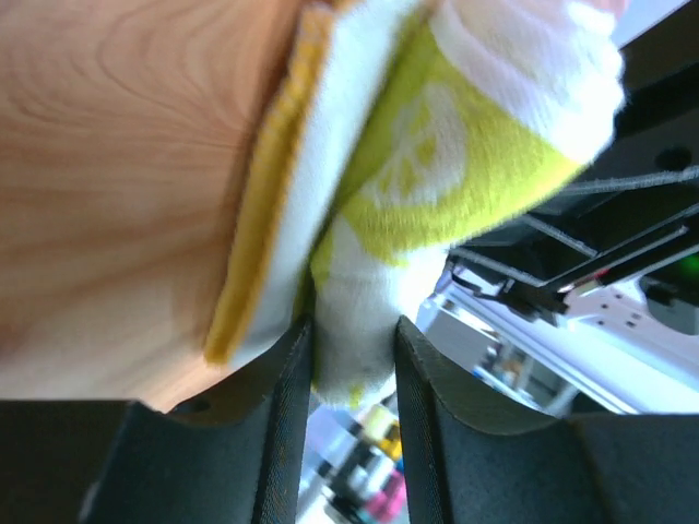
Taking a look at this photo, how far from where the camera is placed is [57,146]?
2.44 inches

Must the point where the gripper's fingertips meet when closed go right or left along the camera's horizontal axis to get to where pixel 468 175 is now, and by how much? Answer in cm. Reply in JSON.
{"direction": "right", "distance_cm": 2.7}

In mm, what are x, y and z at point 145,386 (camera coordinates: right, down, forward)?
(-61, 35, 123)

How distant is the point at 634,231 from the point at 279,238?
4.71 inches

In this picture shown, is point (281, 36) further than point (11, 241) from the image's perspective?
Yes

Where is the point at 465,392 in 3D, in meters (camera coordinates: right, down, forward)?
(0.020, 0.024, 0.079)

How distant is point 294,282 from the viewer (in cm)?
12.4

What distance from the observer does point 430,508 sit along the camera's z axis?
0.08 m

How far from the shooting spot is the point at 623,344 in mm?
443

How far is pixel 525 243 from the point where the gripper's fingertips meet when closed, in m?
0.07

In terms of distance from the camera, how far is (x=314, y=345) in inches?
5.21

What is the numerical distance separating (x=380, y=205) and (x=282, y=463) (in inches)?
2.48

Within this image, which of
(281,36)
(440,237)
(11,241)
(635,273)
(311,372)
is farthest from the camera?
(635,273)

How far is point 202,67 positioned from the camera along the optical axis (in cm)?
7.5

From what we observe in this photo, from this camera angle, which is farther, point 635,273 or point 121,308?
point 635,273

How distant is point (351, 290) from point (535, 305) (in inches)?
16.75

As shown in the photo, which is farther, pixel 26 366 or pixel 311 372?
pixel 311 372

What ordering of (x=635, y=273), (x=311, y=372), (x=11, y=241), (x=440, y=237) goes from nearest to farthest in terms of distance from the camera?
(x=11, y=241)
(x=440, y=237)
(x=311, y=372)
(x=635, y=273)

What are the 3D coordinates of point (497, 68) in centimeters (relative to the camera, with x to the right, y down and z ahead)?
(3.1, -4.3, 9.2)

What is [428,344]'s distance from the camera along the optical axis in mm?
110

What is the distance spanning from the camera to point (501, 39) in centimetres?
9.1

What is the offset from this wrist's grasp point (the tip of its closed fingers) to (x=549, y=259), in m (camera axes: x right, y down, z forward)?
(0.075, -0.023, 0.014)

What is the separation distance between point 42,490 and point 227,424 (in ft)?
0.07

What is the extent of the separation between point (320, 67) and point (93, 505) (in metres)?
0.09

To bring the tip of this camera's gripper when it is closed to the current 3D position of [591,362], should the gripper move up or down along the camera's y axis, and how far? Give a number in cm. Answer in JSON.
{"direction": "down", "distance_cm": 16.5}

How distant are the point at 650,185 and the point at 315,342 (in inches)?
4.81

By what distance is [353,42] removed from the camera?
9.3 centimetres
